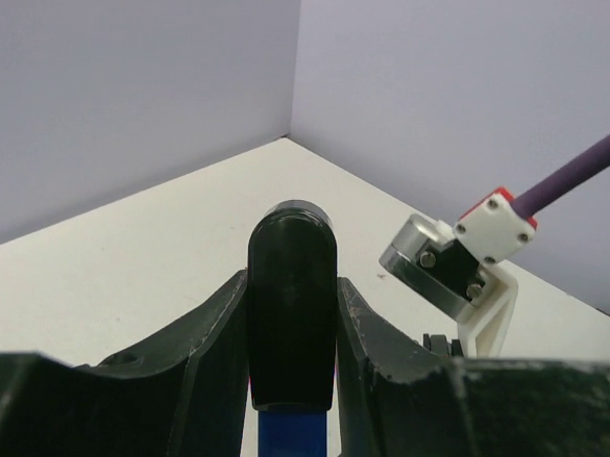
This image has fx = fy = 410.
Of the two, the point at x=67, y=455 and the stapler at x=293, y=243, the farther is the stapler at x=293, y=243.
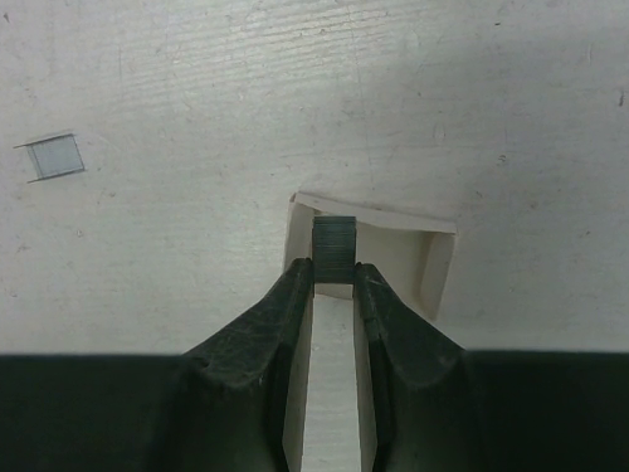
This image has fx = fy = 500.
Of the two, the short staple strip at x=335, y=247 and the point at x=333, y=426, the farther is the point at x=333, y=426.
